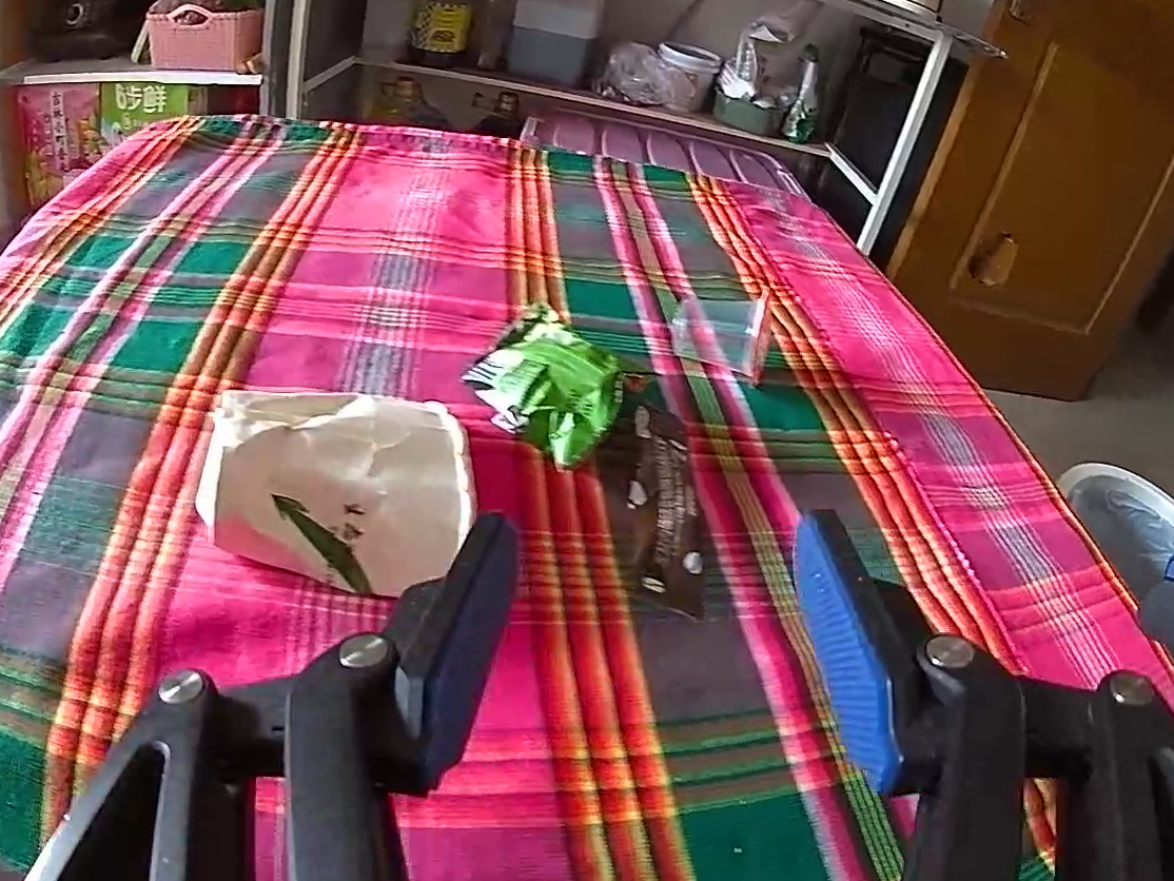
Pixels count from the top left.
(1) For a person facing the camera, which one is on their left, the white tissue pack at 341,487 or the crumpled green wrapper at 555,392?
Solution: The crumpled green wrapper
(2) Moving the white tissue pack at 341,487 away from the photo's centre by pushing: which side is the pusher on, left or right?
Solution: Right
